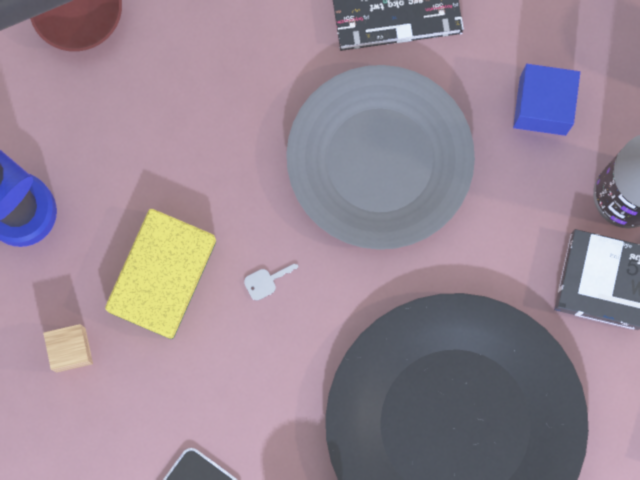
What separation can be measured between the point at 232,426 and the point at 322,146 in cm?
29.1

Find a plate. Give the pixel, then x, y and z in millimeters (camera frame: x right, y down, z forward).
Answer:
[380,157], at (60, -82, 1653)

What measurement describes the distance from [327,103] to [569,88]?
0.783 ft

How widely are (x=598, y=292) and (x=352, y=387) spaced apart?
25.6cm

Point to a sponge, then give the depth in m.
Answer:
(161, 273), 1.609 m

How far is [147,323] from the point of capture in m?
1.601

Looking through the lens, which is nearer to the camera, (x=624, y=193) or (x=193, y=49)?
(x=624, y=193)

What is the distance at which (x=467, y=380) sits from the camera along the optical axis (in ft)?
5.311

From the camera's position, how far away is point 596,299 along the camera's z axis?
160.8 centimetres

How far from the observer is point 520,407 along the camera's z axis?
161.5cm

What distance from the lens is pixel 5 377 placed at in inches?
63.83

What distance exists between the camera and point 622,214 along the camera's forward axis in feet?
5.219

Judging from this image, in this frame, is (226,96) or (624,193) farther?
(226,96)

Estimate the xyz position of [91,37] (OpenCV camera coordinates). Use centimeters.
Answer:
(-23.0, -20.4, 166.8)

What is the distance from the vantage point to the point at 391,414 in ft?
5.293

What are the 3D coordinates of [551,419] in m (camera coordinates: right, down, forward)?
(0.225, 0.174, 1.607)

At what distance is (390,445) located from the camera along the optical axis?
1.609 metres

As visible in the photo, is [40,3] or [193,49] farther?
[193,49]

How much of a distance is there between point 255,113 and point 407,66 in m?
0.161
